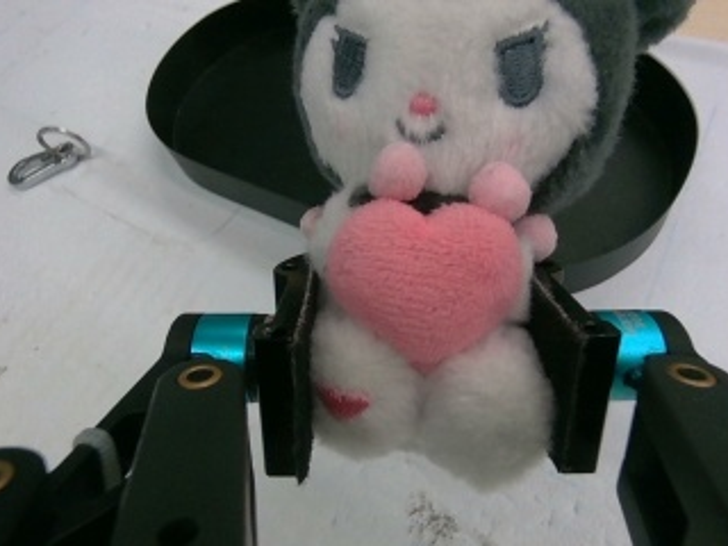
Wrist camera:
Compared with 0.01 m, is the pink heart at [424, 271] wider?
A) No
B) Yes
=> B
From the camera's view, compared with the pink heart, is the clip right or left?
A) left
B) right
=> A
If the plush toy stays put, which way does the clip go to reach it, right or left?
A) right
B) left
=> A
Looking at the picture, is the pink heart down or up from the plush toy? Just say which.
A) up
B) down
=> B
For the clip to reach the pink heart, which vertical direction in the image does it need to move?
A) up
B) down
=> B
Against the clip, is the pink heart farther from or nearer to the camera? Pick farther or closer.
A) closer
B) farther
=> A
